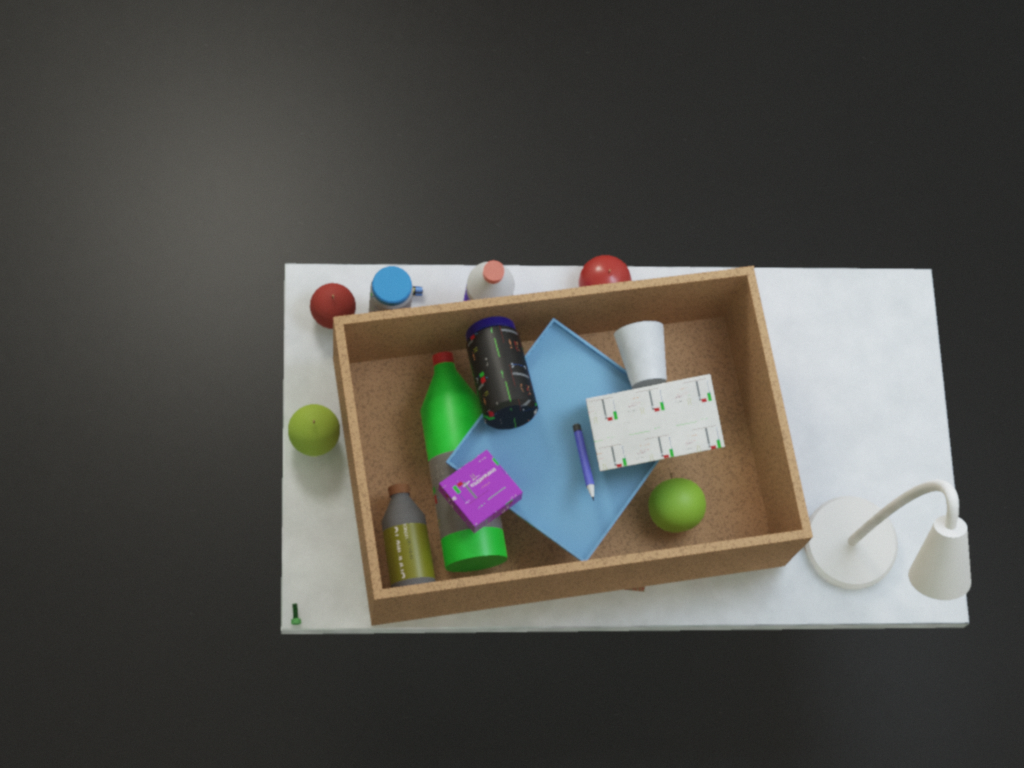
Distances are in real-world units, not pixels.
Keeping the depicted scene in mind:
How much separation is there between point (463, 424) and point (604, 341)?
283mm

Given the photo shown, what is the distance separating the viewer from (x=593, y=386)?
269.9 centimetres

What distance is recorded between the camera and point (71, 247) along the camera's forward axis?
11.538ft

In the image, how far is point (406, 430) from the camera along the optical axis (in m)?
2.77

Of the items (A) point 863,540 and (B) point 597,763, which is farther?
(B) point 597,763

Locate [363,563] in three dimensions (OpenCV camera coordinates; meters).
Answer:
(-0.207, 0.250, 2.672)

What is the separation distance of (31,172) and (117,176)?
0.16 m

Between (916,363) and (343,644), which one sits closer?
(916,363)

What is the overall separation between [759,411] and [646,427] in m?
0.21

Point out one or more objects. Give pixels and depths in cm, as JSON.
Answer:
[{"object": "marker", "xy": [584, 459], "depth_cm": 264.5}, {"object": "cup", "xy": [643, 353], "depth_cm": 265.1}]

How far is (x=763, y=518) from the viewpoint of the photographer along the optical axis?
2776mm

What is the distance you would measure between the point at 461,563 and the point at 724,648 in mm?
887

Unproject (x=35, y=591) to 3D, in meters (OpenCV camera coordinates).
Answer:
(-0.822, 0.358, 3.307)

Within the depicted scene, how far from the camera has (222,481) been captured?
11.157ft

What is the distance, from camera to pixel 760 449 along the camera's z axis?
108.79 inches

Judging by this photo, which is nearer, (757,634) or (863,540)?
(863,540)

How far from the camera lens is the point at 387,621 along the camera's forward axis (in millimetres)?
2664

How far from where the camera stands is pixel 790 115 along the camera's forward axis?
3.74m
